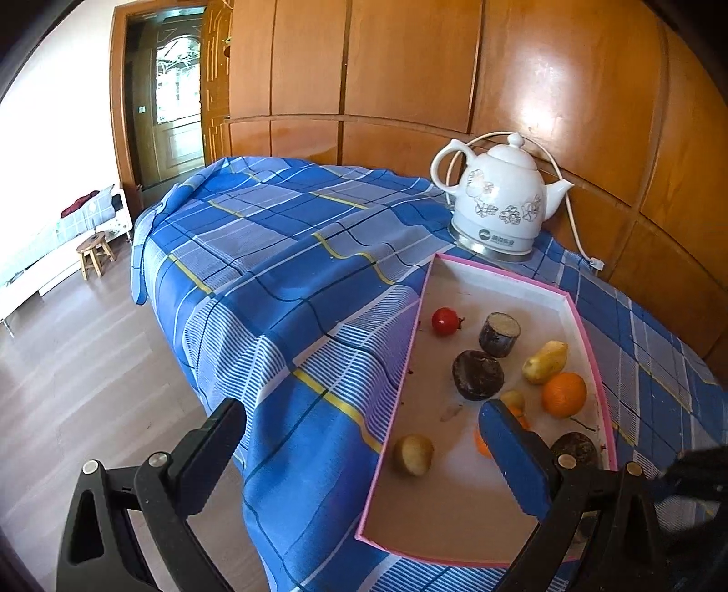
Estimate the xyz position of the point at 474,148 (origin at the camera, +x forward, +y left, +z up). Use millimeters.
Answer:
(474, -236, 355)

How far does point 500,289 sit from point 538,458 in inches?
11.05

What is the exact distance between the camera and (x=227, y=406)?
0.093 meters

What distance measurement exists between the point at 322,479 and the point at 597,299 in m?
0.464

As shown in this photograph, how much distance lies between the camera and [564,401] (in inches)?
6.62

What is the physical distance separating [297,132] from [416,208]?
0.608 m

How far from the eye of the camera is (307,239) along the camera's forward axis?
34.8 centimetres

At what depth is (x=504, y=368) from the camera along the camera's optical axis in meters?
0.226

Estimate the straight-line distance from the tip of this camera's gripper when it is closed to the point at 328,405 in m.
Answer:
0.077

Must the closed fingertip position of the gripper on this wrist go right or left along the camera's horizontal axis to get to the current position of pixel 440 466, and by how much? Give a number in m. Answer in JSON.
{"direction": "right", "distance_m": 0.052}

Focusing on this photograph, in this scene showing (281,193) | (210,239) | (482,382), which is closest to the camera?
(482,382)

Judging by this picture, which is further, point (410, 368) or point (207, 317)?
point (207, 317)

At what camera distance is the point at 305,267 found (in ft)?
1.044

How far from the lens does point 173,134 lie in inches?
101.10

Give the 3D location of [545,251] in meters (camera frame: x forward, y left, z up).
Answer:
(0.440, -0.349, 0.125)

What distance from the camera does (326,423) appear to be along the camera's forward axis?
0.613 feet

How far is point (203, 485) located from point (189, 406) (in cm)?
83.2

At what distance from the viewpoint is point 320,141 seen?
2.412 ft

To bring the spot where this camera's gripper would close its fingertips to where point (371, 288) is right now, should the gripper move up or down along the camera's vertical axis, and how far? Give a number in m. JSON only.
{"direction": "up", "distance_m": 0.065}

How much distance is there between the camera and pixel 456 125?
18.71 inches

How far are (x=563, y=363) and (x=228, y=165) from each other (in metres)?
0.828

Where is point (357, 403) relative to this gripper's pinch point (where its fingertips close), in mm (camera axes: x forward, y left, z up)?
(54, 3, -23)

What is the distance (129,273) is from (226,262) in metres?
1.447

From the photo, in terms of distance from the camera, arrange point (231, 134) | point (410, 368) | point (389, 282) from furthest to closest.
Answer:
point (231, 134) > point (389, 282) > point (410, 368)

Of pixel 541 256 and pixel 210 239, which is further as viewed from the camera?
pixel 541 256

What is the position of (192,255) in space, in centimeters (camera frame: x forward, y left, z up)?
(34.5, 24.6, 9.0)

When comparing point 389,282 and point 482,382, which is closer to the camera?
point 482,382
